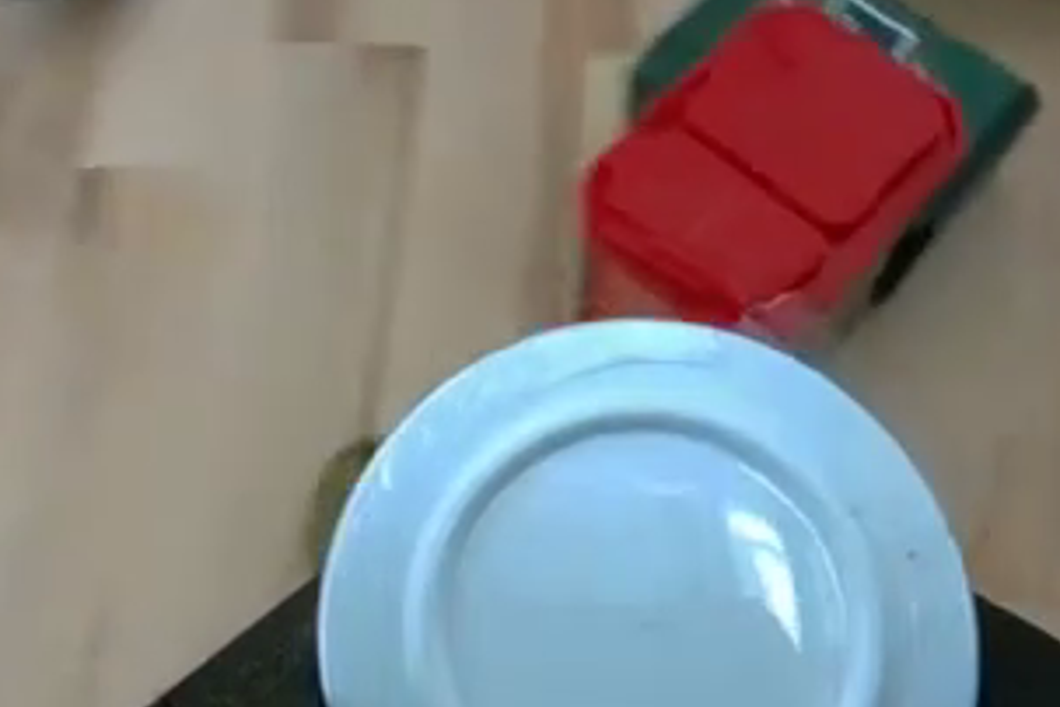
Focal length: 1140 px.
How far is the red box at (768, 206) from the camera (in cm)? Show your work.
Actual span ≈ 4.9 cm
Endpoints: (649, 112), (862, 281)
Span in pixels = √((862 − 649)² + (281 − 112)²) = 272 px
Distance from the camera = focal length × actual span ÷ span in pixels = 1140 × 4.9 ÷ 272 = 20.5 cm
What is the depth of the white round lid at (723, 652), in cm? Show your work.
Actual span ≈ 4.4 cm
Endpoints: (320, 652), (974, 652)
Span in pixels = 974 − 320 = 654 px
Distance from the camera = focal length × actual span ÷ span in pixels = 1140 × 4.4 ÷ 654 = 7.7 cm
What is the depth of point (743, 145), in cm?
20.1
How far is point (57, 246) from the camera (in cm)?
29.3
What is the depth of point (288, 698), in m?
0.075
